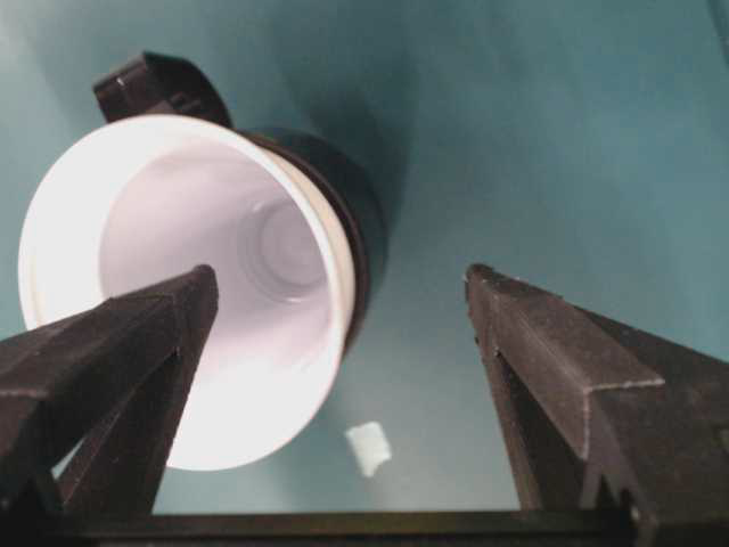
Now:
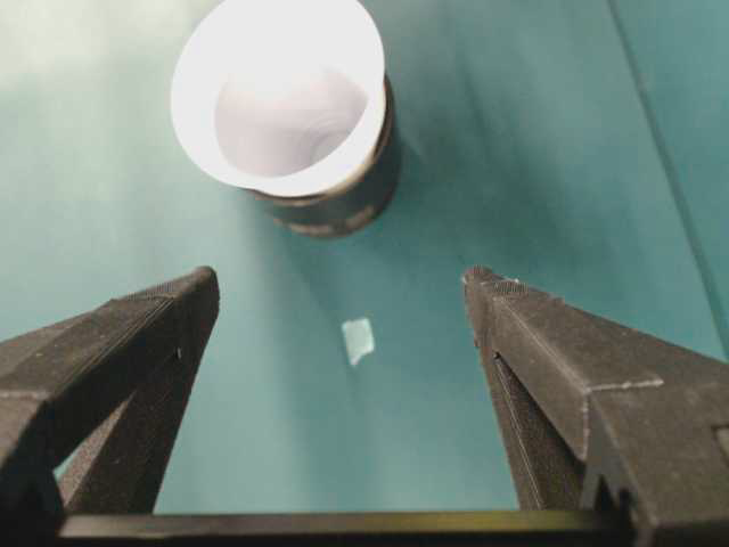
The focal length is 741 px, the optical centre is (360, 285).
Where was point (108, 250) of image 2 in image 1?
hidden
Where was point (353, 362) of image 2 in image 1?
[368, 474]
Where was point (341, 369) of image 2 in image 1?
[355, 482]
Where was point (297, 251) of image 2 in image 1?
hidden
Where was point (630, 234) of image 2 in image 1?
[707, 282]
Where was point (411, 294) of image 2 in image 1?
[426, 388]
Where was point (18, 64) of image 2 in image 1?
out of view
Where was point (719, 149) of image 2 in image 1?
out of view
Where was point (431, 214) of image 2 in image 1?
[435, 285]
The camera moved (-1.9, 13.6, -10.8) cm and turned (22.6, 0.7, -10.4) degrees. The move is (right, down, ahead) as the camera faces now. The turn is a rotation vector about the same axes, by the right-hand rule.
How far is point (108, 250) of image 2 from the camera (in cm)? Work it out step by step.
In image 1: hidden, so can't triangulate
Depth ≈ 36.2 cm
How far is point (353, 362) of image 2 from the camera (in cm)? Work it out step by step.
In image 1: (368, 474)
Lens distortion: small
Corrected for the turn = (368, 474) rotated by (-22.6, -0.7, 10.4) degrees = (288, 837)
Parallax in y = 837 - 362 = 475 px
Pixels from centre = 837 - 285 = 552 px
Depth = (focal length × move down - pixels from centre × move ahead) / parallax = (741 × 13.6 - 552 × (-10.8)) / 475 = (10077.6 - (-5961.6)) / 475 = 16039.2 / 475 = 33.8 cm
